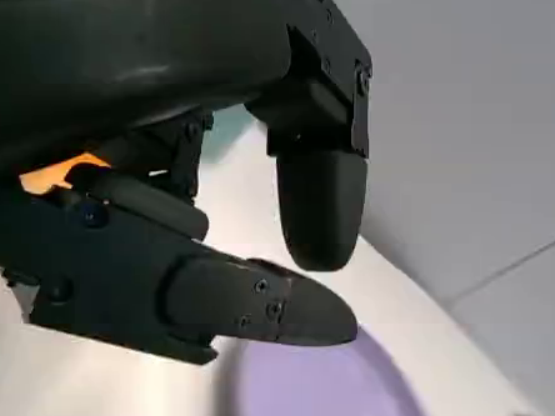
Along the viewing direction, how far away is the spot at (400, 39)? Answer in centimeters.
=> 48.4
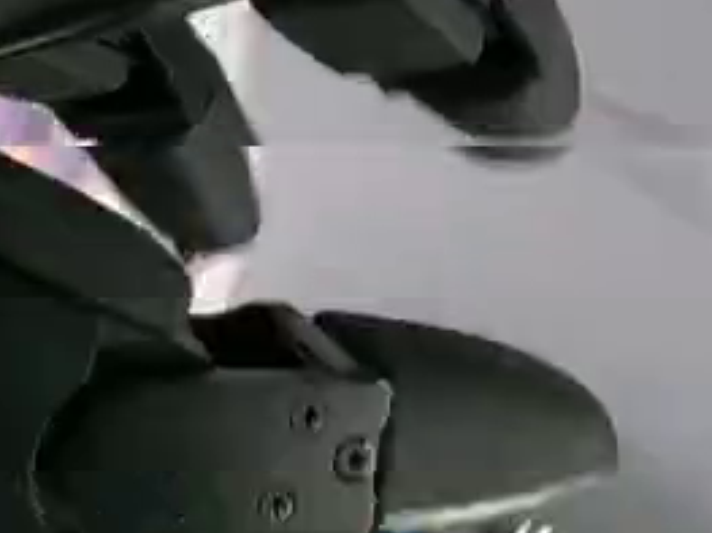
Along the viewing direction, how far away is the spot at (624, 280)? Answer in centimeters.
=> 59.7
